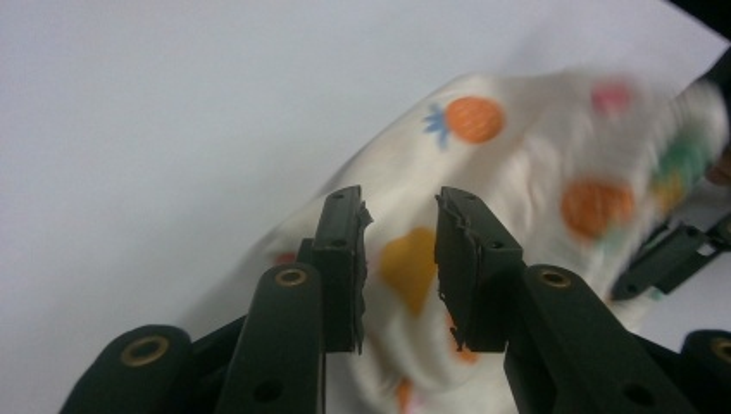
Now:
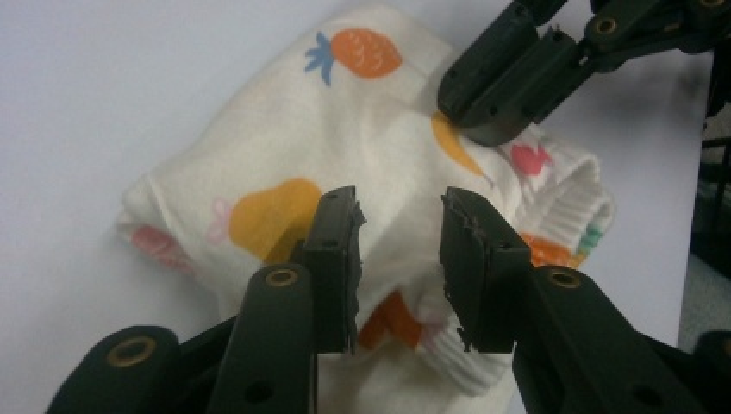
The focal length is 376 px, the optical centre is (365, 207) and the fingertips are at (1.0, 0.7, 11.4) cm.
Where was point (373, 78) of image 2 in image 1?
[479, 143]
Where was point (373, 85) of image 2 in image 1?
[478, 149]
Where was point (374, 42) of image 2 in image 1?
[482, 110]
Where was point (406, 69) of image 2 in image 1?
[508, 132]
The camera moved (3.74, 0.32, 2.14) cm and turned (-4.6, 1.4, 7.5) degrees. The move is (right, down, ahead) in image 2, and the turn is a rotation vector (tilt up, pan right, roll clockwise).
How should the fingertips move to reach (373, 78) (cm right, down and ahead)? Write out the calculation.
Same point in image 1: (479, 143)
Lens distortion: small
Without the rotation = (479, 143) rotated by (4.6, -1.4, -7.5) degrees = (460, 98)
Parallax in x = 460 - 373 = 87 px
Pixels from centre = 460 - 365 = 95 px
Depth = (focal length * move right - pixels from centre * move ahead) / parallax = (376 * 3.74 - 95 * 2.14) / 87 = (1406.24 - 203.3) / 87 = 1202.94 / 87 = 13.8 cm
Right of the camera = (x - centre x) * depth / focal length = (373 - 365) * 13.8 / 376 = 0.3 cm
Down from the camera = (y - centre y) * depth / focal length = (78 - 207) * 13.8 / 376 = -4.7 cm
Offset = (right, down, depth) - fingertips = (0.3, -4.7, 13.8) - (1.0, 0.7, 11.4) = (-0.7, -5.4, 2.4) cm
Between the fingers? no
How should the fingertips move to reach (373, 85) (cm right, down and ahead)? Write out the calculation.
Same point in image 1: (478, 149)
Lens distortion: small
Without the rotation = (478, 149) rotated by (4.6, -1.4, -7.5) degrees = (459, 104)
Parallax in x = 459 - 373 = 86 px
Pixels from centre = 459 - 365 = 94 px
Depth = (focal length * move right - pixels from centre * move ahead) / parallax = (376 * 3.74 - 94 * 2.14) / 86 = (1406.24 - 201.16) / 86 = 1205.08 / 86 = 14.0 cm
Right of the camera = (x - centre x) * depth / focal length = (373 - 365) * 14.0 / 376 = 0.3 cm
Down from the camera = (y - centre y) * depth / focal length = (85 - 207) * 14.0 / 376 = -4.5 cm
Offset = (right, down, depth) - fingertips = (0.3, -4.5, 14.0) - (1.0, 0.7, 11.4) = (-0.7, -5.2, 2.6) cm
Between the fingers? no
